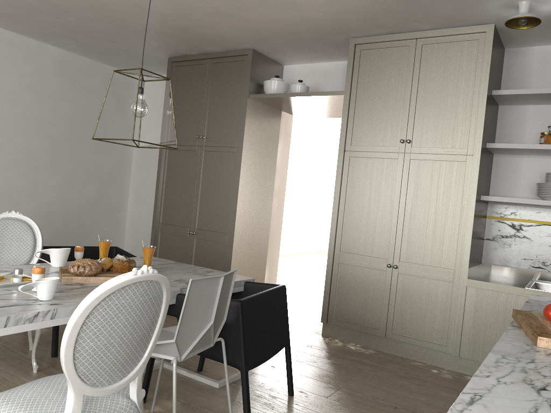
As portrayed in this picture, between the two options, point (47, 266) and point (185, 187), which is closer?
point (47, 266)

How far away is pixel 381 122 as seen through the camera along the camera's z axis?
3624 mm

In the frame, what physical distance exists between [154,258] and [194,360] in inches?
27.7

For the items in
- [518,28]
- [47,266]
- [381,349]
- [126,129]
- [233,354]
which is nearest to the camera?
[233,354]

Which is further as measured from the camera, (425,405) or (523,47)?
(523,47)

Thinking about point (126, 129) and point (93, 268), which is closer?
point (93, 268)

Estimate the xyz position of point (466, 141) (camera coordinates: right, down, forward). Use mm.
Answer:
(1318, -450, 3287)

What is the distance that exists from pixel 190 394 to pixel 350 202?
6.26 feet

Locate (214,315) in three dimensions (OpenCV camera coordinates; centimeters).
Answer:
(-24, 43, 189)

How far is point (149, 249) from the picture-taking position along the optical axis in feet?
8.06

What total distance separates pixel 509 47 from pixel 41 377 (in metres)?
3.83

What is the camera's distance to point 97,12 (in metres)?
3.75

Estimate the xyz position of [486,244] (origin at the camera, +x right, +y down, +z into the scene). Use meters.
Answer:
(1.61, 0.29, 3.65)

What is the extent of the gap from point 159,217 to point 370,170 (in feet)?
7.48

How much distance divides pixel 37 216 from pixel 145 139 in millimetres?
2861

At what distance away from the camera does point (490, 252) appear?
143 inches

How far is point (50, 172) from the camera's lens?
496 centimetres

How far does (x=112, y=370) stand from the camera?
141 cm

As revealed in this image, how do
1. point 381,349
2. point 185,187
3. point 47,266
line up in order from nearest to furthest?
point 47,266, point 381,349, point 185,187

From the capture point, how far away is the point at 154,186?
18.4 ft

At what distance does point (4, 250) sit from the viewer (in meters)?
2.78

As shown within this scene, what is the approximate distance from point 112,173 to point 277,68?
7.79 feet

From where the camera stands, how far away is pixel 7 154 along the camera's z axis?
15.0 ft
